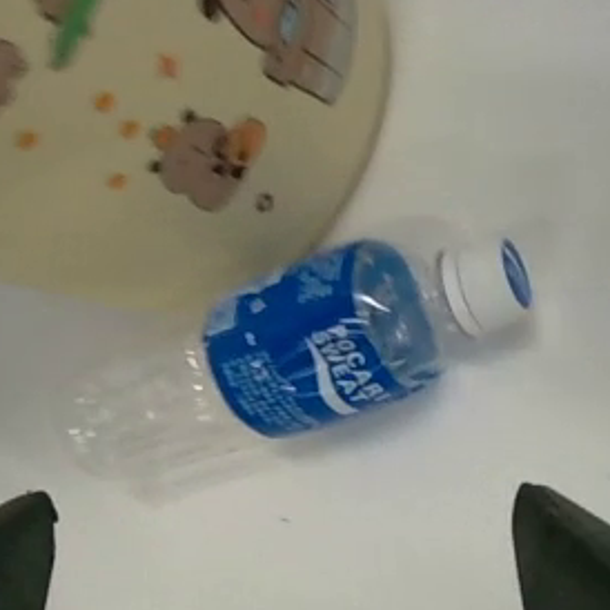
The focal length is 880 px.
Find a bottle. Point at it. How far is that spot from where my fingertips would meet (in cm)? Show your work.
Where the fingertips would meet: at (282, 512), depth ~ 14.9 cm
Bottle: at (357, 326), depth ~ 30.4 cm
Forward = object depth - fingertip depth = 30.4 - 14.9 = 15.5 cm
Right of the fingertips ~ 2.0 cm
Down from the fingertips ~ -4.4 cm
Straight-line distance = sqrt(forward**2 + right**2 + down**2) = sqrt(15.5**2 + 2.0**2 + (-4.4)**2) = 16.2 cm
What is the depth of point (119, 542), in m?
0.442
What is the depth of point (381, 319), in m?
0.306
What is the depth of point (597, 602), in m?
0.108
